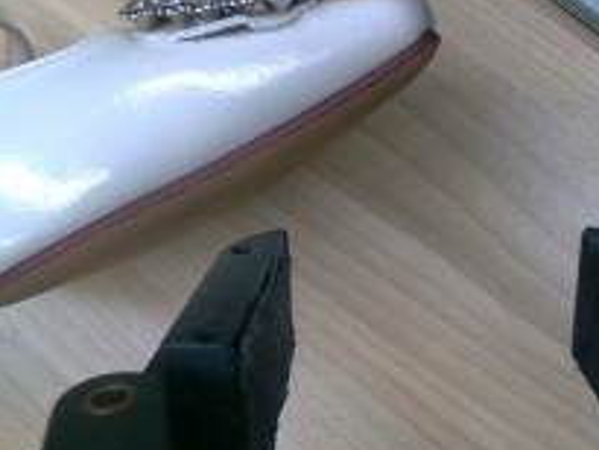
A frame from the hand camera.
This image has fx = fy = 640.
What's the depth of the spot at (530, 258) in this frame (inches)?

7.3in.

Tell me the distance between the camera and the spot at (451, 103). I need it in inches.

7.7in.

Which lies at a shorter distance from the camera: the spot at (416, 33) or the spot at (74, 18)?

The spot at (416, 33).

So how far away from us is the spot at (197, 56) in this picture (inches)?

5.2in.

How much farther off is the spot at (486, 71) than the spot at (115, 62) (inches)?

2.5in.

How distant is the spot at (451, 103) from the spot at (197, 56) (inches)?

3.7in.

